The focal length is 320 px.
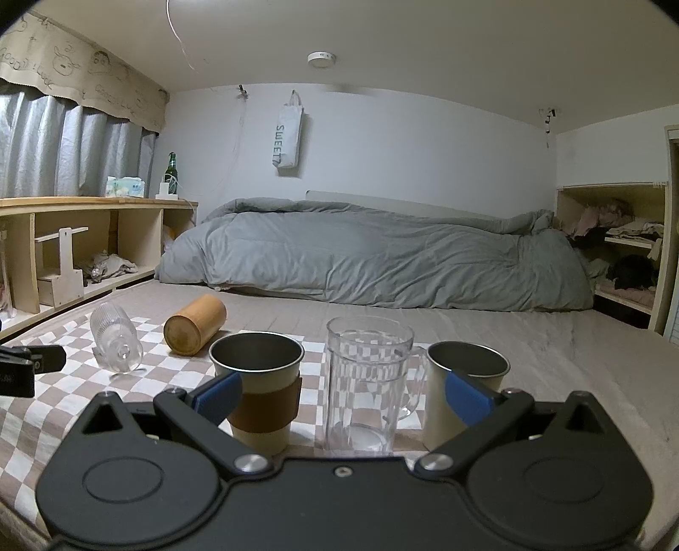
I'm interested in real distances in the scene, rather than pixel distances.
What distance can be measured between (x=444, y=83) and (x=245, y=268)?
120.2 cm

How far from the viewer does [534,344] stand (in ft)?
2.634

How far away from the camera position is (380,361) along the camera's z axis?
24.2 centimetres

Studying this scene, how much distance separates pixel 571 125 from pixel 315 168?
1413 mm

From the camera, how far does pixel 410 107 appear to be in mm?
1364

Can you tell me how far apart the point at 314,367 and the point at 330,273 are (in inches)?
27.20

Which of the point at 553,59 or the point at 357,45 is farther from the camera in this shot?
the point at 357,45

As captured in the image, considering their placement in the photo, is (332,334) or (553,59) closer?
(332,334)

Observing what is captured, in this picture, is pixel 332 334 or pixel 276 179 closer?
pixel 332 334

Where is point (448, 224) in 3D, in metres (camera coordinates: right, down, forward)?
(0.469, -0.323, 1.404)

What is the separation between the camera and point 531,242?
4.491 feet

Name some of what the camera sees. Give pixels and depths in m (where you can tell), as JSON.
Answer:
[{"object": "clear glass mug", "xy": [369, 382]}, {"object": "brown sleeve", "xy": [265, 410], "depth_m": 0.245}]

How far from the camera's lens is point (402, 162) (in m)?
1.433

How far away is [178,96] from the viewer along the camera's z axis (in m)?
1.298

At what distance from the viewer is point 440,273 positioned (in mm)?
1186

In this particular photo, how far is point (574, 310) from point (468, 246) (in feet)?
1.893

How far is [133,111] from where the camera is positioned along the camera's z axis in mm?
1046

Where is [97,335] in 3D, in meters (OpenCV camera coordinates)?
(-0.373, 0.063, 0.359)
